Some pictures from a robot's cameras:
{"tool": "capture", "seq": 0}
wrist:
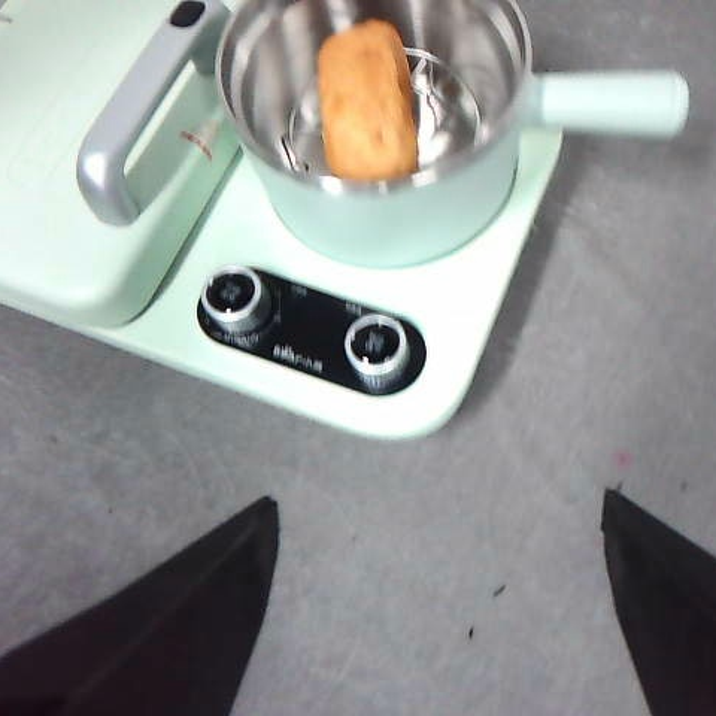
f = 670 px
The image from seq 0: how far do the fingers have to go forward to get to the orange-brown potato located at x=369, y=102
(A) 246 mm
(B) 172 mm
A
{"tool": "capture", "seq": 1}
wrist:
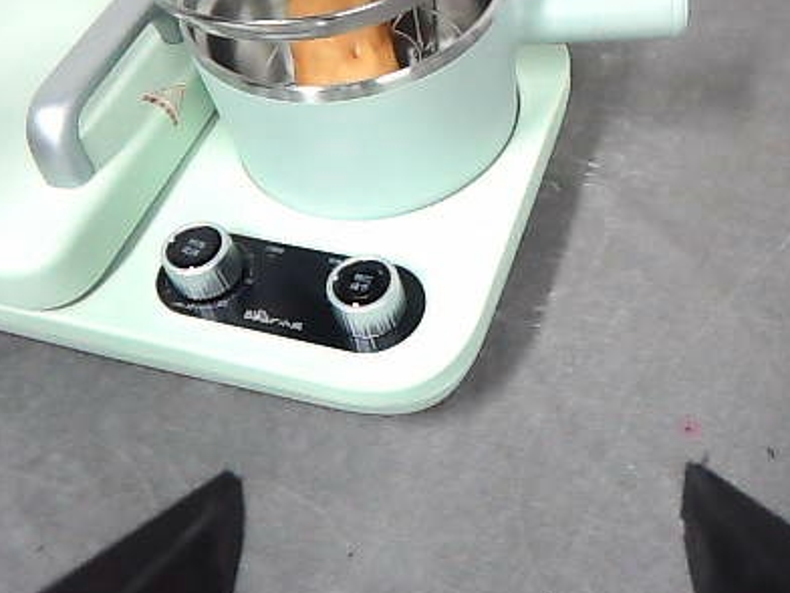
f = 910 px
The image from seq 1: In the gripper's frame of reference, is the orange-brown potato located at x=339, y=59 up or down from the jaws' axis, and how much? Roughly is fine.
17 mm up
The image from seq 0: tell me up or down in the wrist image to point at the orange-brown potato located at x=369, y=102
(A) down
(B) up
B
